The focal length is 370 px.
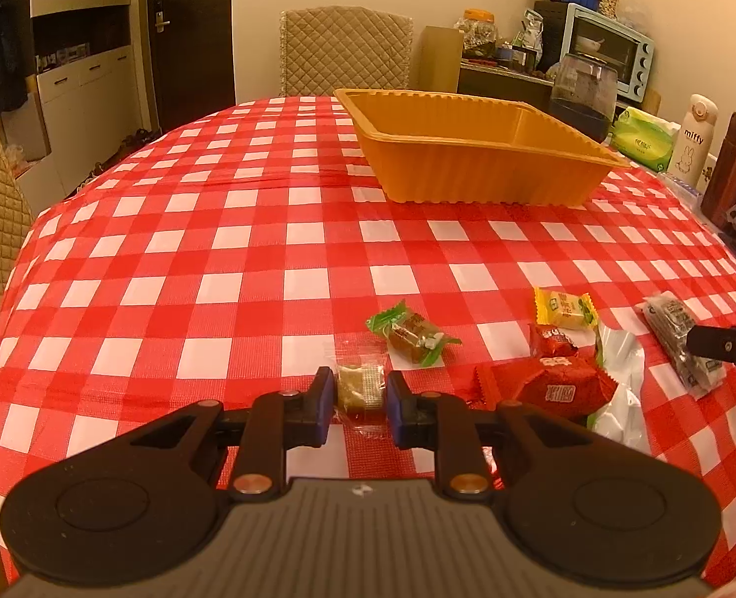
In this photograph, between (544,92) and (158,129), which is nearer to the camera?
(544,92)

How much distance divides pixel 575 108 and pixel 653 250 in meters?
0.36

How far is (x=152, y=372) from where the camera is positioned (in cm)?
16.8

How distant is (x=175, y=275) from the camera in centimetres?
22.4

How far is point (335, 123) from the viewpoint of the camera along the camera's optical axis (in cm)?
47.0

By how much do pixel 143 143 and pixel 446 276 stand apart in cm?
300.8

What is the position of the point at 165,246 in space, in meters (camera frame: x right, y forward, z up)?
(-0.152, 0.247, 0.038)

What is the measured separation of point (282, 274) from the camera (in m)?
0.23

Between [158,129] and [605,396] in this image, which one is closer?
[605,396]

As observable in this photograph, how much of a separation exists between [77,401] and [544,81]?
133.9cm

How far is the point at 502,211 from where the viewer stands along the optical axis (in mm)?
314

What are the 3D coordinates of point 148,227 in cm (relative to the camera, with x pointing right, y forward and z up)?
(-18.2, 26.4, 5.8)

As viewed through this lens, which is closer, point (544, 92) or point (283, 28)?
point (283, 28)

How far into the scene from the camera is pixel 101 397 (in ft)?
0.50

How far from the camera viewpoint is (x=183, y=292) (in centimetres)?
21.3

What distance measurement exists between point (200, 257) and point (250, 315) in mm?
73

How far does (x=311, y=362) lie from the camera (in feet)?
0.60
